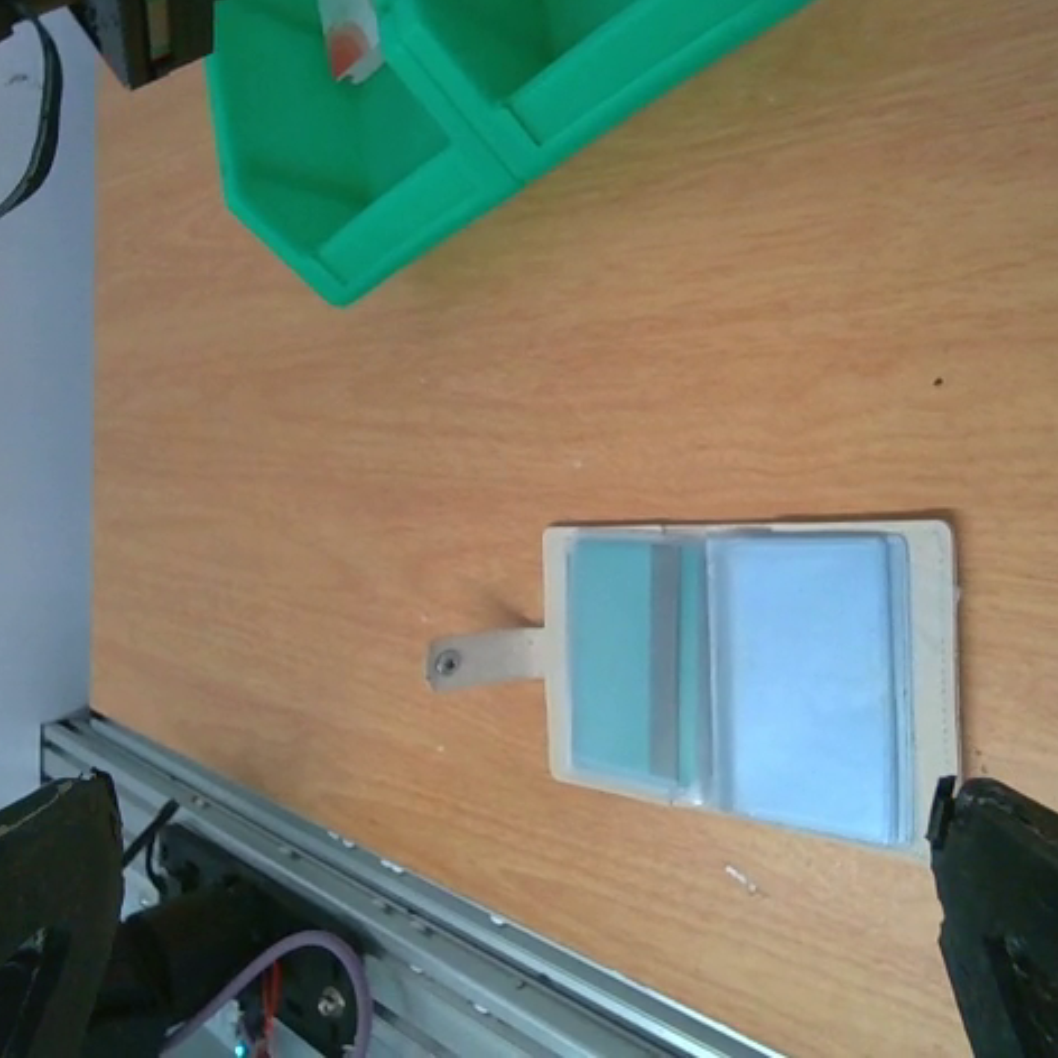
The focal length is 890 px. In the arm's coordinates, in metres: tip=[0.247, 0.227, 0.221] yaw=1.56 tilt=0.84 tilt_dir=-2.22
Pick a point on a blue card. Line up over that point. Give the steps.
Blue card: at (805, 675)
Going straight down, the gripper lands at: (1012, 635)
Error right in the image ≈ -0.058 m
Error up in the image ≈ -0.018 m
Image right, in the arm's axes = (cos(yaw), sin(yaw)) = (cos(1.56), sin(1.56)) = (0.011, 1.000)
Image up, in the arm's axes = (-sin(yaw), cos(yaw)) = (-1.000, 0.011)
Move = error right × image right + error up × image up = -0.058 × (0.011, 1.000) + (-0.018) × (-1.000, 0.011) = (0.017, -0.058) m
Target = tip + move = (0.247, 0.227) + (0.017, -0.058) = (0.264, 0.169) m
Distance to move = √(0.017² + (-0.058)²) = 0.060 m
Already lined up (within 0.02 m)? 0.060 ≥ 0.02, so no
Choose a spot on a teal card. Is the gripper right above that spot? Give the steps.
Teal card: at (626, 657)
Going straight down, the gripper lands at: (1012, 635)
Error right in the image ≈ -0.129 m
Error up in the image ≈ -0.018 m
Image right, in the arm's axes = (cos(yaw), sin(yaw)) = (cos(1.56), sin(1.56)) = (0.011, 1.000)
Image up, in the arm's axes = (-sin(yaw), cos(yaw)) = (-1.000, 0.011)
Move = error right × image right + error up × image up = -0.129 × (0.011, 1.000) + (-0.018) × (-1.000, 0.011) = (0.017, -0.129) m
Target = tip + move = (0.247, 0.227) + (0.017, -0.129) = (0.264, 0.098) m
Distance to move = √(0.017² + (-0.129)²) = 0.130 m
Lined up (within 0.02 m)? 0.130 ≥ 0.02, so no
